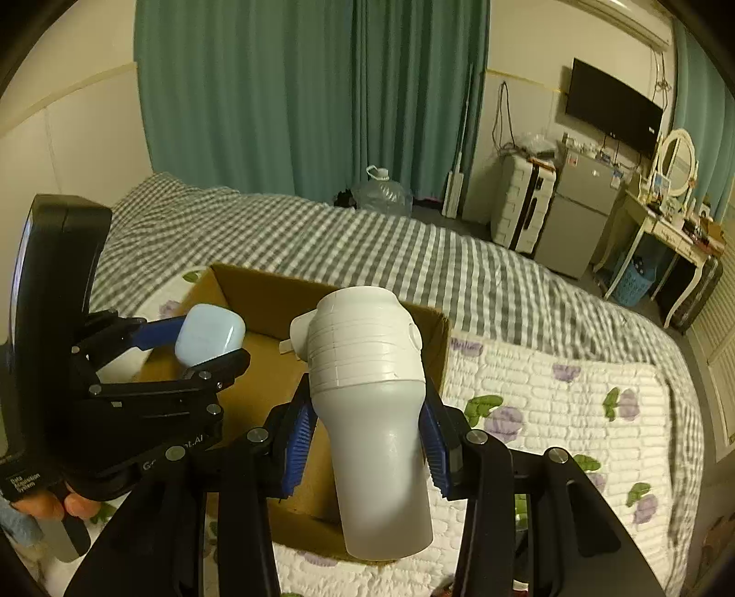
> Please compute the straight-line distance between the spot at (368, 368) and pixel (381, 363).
0.4 centimetres.
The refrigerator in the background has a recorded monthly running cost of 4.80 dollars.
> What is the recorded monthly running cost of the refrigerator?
4.80 dollars
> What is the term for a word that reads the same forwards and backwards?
Such a word is called a palindrome.
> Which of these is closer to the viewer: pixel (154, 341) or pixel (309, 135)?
Pixel (154, 341).
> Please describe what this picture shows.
The picture shows a bedroom in which black grippers are being used above a bed with an open cardboard box on it, with curtains, a refrigerator, a television and a dressing table in the background.
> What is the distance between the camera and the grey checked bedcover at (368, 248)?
40.4 centimetres.
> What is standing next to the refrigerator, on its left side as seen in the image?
A white suitcase is standing next to the refrigerator.
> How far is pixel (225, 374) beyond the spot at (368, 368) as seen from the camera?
6.1 centimetres.
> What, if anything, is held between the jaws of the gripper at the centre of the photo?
A white plastic bottle-shaped object
